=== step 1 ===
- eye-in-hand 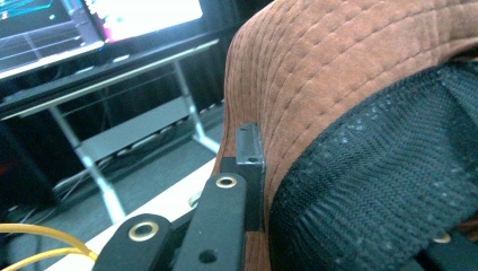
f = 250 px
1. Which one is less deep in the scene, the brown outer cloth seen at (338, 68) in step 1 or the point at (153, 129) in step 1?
the brown outer cloth seen at (338, 68) in step 1
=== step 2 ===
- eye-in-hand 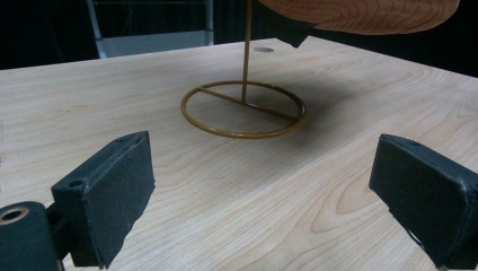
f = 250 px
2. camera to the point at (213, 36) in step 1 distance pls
1295 mm
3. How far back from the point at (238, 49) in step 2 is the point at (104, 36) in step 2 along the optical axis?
964 mm
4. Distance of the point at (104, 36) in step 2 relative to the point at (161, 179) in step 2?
1683 mm
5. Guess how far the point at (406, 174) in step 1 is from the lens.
55 mm
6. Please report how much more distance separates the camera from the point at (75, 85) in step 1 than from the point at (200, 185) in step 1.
423 mm
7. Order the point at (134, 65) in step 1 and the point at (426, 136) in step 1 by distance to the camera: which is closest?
the point at (426, 136) in step 1
